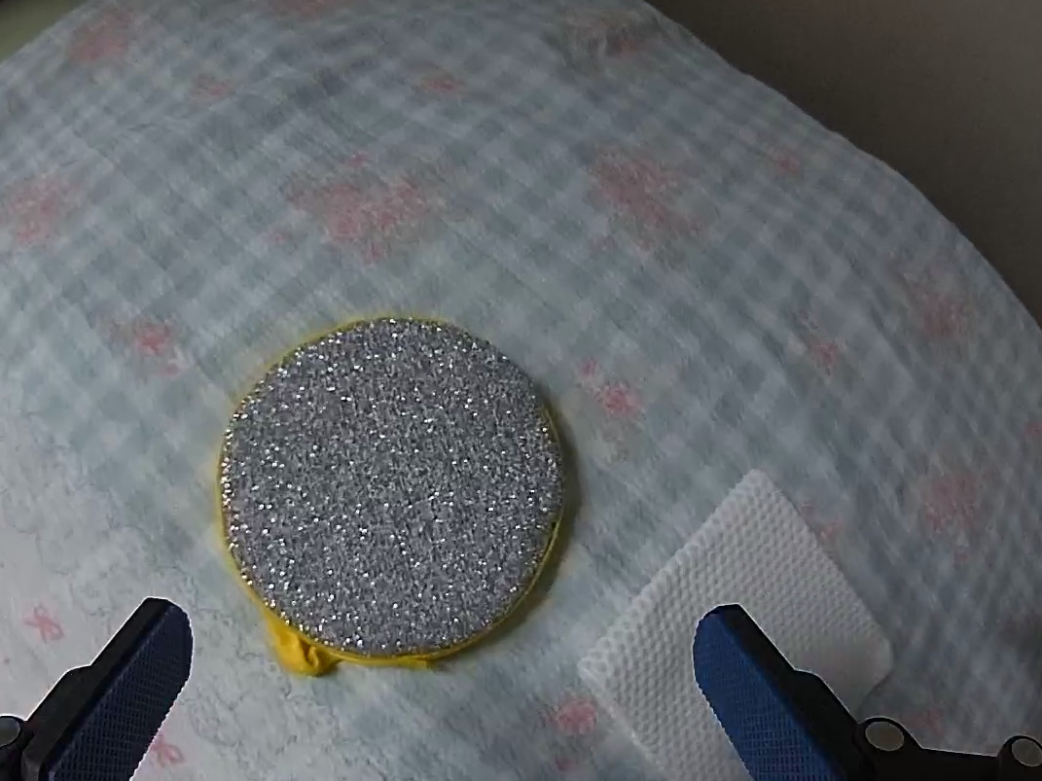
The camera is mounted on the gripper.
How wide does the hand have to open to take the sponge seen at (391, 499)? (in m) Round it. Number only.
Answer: 0.11
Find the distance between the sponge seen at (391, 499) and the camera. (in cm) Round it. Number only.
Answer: 17
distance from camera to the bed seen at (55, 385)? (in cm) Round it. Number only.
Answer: 19
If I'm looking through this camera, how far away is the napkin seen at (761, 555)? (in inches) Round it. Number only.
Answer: 7
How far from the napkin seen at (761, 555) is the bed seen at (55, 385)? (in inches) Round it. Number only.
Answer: 10
